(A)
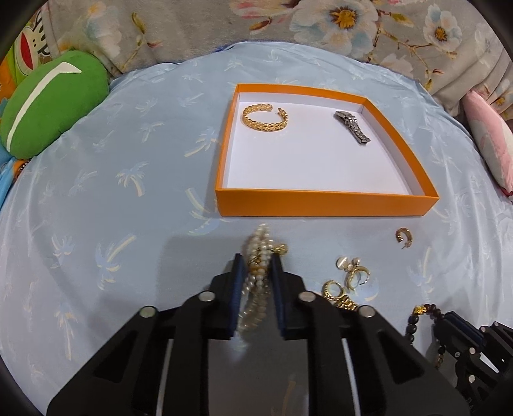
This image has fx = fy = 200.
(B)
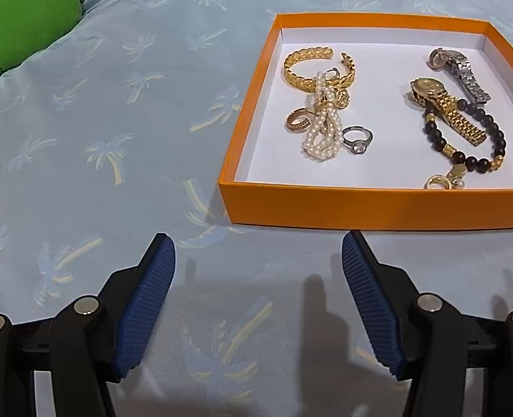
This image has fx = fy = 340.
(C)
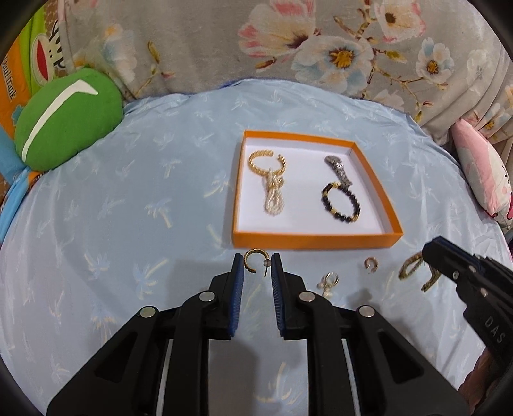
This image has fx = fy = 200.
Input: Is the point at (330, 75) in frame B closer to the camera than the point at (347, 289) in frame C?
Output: nope
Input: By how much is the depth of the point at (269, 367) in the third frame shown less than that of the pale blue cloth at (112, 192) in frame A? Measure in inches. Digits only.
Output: 1.3
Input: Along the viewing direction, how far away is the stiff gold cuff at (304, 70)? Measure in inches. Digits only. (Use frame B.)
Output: 10.1
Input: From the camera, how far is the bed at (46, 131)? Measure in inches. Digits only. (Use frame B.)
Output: 10.0
